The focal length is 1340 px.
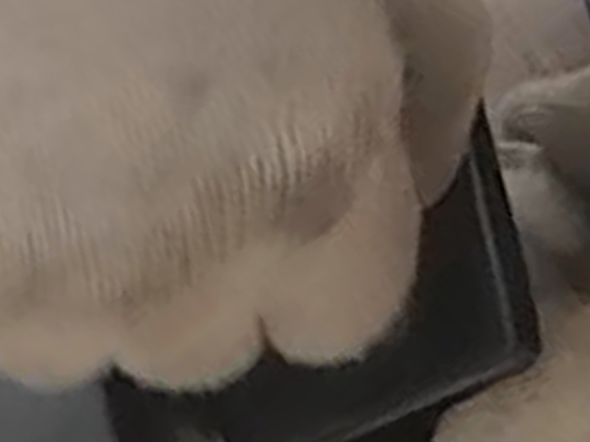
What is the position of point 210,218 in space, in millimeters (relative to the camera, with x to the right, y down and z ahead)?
(-11, 0, 167)

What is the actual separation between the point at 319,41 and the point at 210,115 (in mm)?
18

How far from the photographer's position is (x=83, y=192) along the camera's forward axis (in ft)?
0.530

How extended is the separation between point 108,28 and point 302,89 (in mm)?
25

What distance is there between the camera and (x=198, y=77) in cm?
16.2

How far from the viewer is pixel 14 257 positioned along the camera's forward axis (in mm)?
164

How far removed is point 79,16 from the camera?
0.530 feet

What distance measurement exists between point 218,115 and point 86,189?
0.060 ft

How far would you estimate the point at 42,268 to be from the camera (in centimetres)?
16.4

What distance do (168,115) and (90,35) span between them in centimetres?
1.4

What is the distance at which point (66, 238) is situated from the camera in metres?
0.163

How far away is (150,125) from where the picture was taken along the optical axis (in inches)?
6.34

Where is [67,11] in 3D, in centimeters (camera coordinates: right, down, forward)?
(-2.8, -2.6, 16.2)

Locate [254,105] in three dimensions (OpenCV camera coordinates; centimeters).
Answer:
(-0.5, -1.4, 16.2)

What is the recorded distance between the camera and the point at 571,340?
0.730 feet

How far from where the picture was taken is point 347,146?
17.0 centimetres
